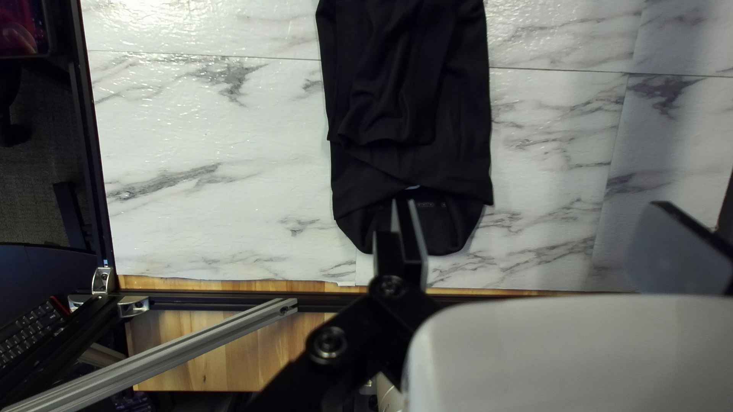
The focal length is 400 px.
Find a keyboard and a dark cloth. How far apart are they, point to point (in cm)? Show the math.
Keyboard: at (26, 331), depth ≈ 70.8 cm
Dark cloth: at (403, 46), depth ≈ 41.4 cm
Offset across the image ≈ 73.6 cm
Depth offset = 70.8 - 41.4 = 29.4 cm
Total distance = √(offset across the image² + depth offset²) = √(73.6² + 29.4²) = 79.3 cm
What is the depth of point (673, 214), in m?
0.131
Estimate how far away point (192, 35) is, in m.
0.441
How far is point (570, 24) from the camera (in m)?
0.449
